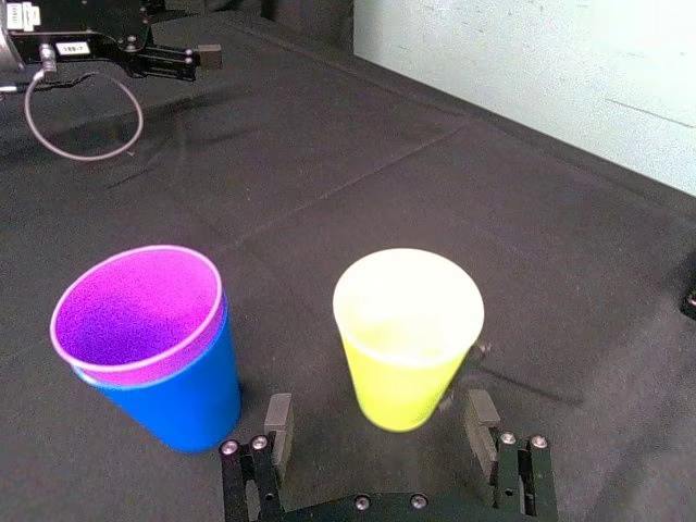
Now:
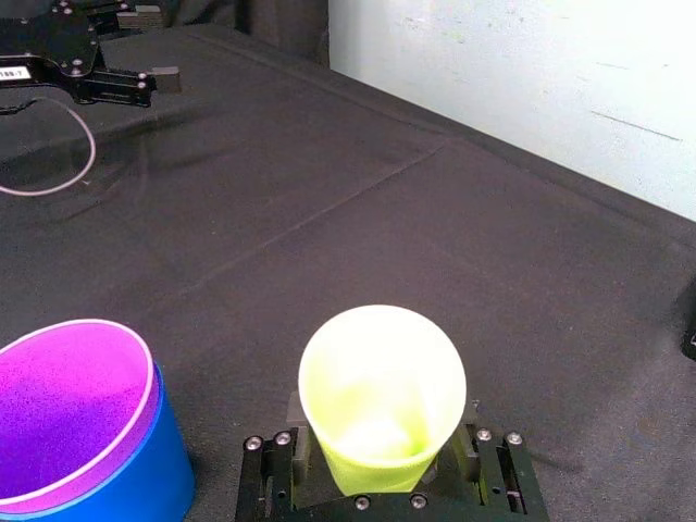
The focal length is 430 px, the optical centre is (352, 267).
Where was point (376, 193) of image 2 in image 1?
[399, 167]
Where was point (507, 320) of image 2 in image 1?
[519, 279]
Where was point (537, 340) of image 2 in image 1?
[546, 297]
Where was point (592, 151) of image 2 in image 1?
[606, 138]
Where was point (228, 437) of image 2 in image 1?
[268, 369]
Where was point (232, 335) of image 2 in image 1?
[269, 285]
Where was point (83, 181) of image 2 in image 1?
[128, 151]
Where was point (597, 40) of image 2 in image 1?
[615, 29]
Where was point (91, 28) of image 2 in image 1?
[143, 8]
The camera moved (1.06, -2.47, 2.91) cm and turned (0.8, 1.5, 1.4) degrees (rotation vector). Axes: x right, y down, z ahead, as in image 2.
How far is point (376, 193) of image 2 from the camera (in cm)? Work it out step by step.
Match in image 1: (399, 167)
Lens distortion: small
Without the rotation = (399, 167) rotated by (-0.8, -1.5, -1.4) degrees = (385, 173)
Shift in y = 173 − 193 = -20 px
Pixels from centre = 173 − 267 = -94 px
Depth = (focal length × move down − pixels from centre × move ahead) ÷ shift = (430 × (-2.47) − (-94) × 2.91) ÷ (-20) = (-1062.1 − (-273.54)) ÷ (-20) = -788.56 ÷ (-20) = 39.4 cm
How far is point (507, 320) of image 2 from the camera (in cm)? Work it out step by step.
Match in image 1: (519, 279)
Lens distortion: small
Without the rotation = (519, 279) rotated by (-0.8, -1.5, -1.4) degrees = (507, 281)
Shift in y = 281 − 320 = -39 px
Pixels from centre = 281 − 267 = 14 px
Depth = (focal length × move down − pixels from centre × move ahead) ÷ shift = (430 × (-2.47) − 14 × 2.91) ÷ (-39) = (-1062.1 − 40.74) ÷ (-39) = -1102.84 ÷ (-39) = 28.3 cm
